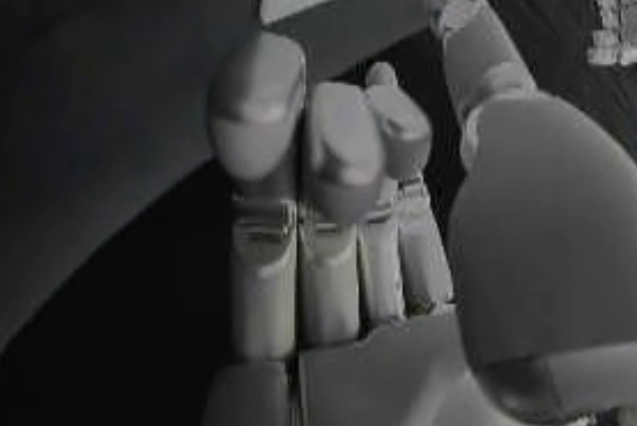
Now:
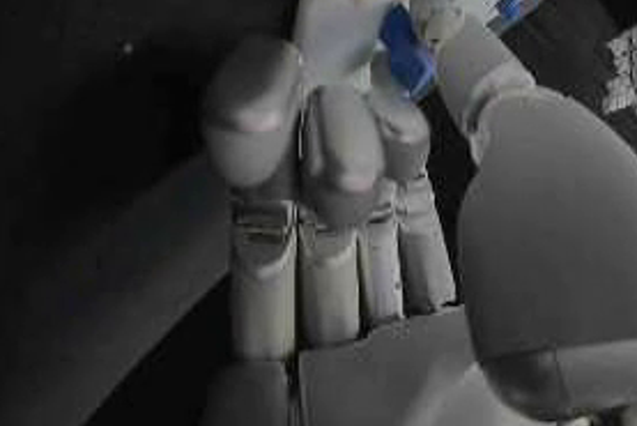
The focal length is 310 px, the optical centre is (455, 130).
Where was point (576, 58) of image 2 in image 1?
[569, 41]
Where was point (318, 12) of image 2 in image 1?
out of view
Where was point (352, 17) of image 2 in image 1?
out of view
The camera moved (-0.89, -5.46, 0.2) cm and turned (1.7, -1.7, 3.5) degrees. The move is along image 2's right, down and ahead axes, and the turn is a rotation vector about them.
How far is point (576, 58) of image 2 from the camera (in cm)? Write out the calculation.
In image 1: (569, 41)
Lens distortion: too large to triangulate
Depth by eye ≈ 169.0 cm
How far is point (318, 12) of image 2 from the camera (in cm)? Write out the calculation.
In image 1: out of view, so can't triangulate
Depth by eye ≈ 8.1 cm
